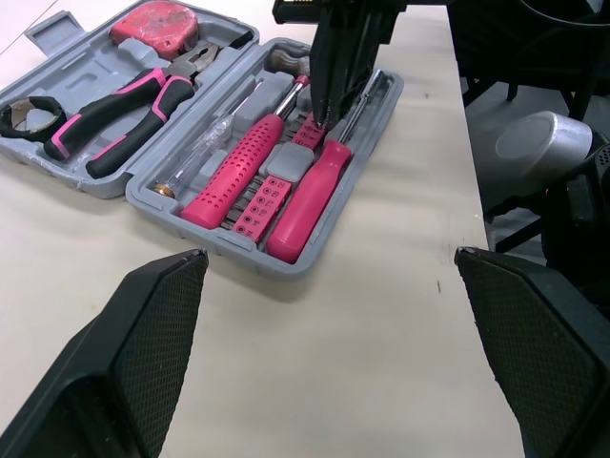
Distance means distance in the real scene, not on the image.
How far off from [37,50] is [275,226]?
27.4cm

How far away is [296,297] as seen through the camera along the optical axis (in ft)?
0.68

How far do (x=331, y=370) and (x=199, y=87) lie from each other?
0.716 feet

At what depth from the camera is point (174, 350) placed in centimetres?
7.8

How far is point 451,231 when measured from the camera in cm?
23.8

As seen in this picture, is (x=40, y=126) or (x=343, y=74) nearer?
(x=343, y=74)

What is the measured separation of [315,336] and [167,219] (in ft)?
0.33

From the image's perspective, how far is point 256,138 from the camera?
0.24 m

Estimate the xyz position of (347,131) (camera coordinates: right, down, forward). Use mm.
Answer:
(29, -66, 259)

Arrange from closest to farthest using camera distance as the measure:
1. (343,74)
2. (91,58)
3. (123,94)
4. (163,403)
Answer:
(163,403) < (343,74) < (123,94) < (91,58)

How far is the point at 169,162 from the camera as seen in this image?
232 mm

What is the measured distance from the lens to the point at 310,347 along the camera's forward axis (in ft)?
0.63

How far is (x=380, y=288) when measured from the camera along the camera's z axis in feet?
0.70

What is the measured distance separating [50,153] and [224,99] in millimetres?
115

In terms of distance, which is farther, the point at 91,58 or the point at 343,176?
the point at 91,58

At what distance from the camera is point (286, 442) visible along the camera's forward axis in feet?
0.55

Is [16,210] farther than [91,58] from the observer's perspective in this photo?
No

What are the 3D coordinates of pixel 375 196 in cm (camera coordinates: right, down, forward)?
(4.6, -2.1, 25.0)

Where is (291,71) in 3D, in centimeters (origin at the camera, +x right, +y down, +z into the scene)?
(-1.1, -12.6, 30.1)

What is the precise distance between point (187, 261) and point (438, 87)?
0.988 feet

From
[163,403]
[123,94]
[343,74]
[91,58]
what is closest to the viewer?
[163,403]

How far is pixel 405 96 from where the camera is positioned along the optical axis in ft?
1.02

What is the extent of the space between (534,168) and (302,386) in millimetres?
311
